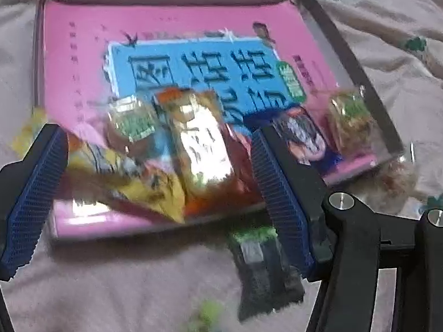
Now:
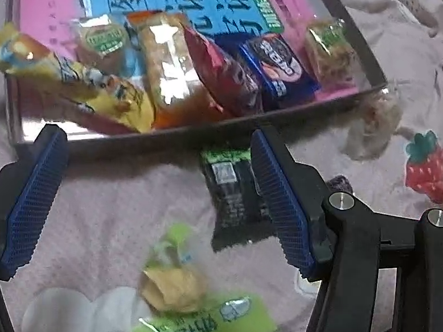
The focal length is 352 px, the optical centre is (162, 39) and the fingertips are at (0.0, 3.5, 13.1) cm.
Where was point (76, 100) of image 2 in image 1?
[109, 187]
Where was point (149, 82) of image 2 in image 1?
[180, 166]
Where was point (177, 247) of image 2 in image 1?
[209, 324]
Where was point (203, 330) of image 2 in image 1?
out of view
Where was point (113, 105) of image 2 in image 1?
[146, 194]
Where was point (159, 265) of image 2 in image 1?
out of view
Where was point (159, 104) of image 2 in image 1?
[190, 189]
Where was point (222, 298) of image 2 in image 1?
out of view
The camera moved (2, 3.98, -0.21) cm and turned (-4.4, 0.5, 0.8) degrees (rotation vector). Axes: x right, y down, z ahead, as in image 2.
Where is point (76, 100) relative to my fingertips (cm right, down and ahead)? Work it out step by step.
Match in image 1: (109, 187)
Lens distortion: too large to triangulate
Depth ≈ 21.4 cm
Right of the camera ≈ -5.4 cm
Down from the camera ≈ 3.8 cm
From the fingertips = (right, down, depth) - fingertips = (-5.4, 3.8, 21.4) - (0.0, 3.5, 13.1) = (-5.4, 0.3, 8.3) cm
Between the fingers? no
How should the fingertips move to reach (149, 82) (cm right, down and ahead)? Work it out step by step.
Match in image 1: (180, 166)
Lens distortion: too large to triangulate
Depth ≈ 23.7 cm
Right of the camera = (x - centre x) * depth / focal length = (149 - 162) * 23.7 / 352 = -0.9 cm
Down from the camera = (y - centre y) * depth / focal length = (82 - 39) * 23.7 / 352 = 2.9 cm
From the fingertips = (right, down, depth) - fingertips = (-0.9, 2.9, 23.7) - (0.0, 3.5, 13.1) = (-0.9, -0.6, 10.6) cm
Between the fingers? no
